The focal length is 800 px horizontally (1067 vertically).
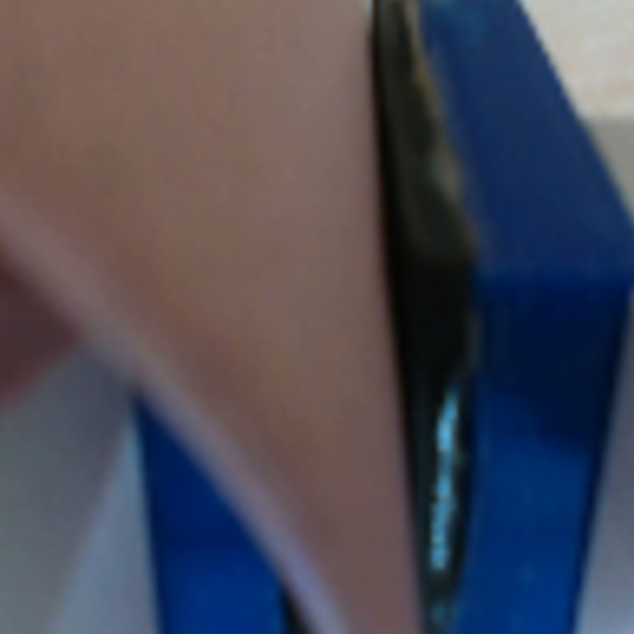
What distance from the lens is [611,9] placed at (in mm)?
167

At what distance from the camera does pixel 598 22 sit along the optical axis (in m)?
0.168

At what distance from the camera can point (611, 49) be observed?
172 millimetres

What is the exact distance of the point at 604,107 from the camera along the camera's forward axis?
178mm
